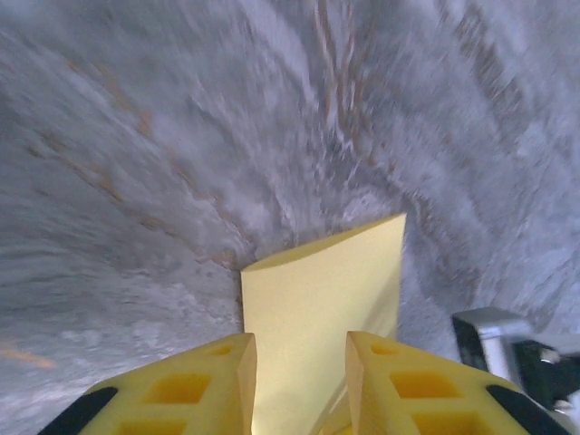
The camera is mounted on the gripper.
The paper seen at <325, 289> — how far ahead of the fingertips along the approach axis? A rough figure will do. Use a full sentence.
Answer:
To be level with the paper seen at <325, 289>, the gripper must still advance 0.06 metres.
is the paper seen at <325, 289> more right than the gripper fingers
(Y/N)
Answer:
Y
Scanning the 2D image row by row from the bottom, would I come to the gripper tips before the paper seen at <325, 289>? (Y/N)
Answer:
Y.
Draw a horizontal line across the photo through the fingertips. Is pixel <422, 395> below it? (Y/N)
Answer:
Y.
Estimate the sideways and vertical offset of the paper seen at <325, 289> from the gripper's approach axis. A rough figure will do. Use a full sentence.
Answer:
To line the gripper up with the paper seen at <325, 289> in its own frame, it should move 0.01 metres to the right and 0.03 metres down.
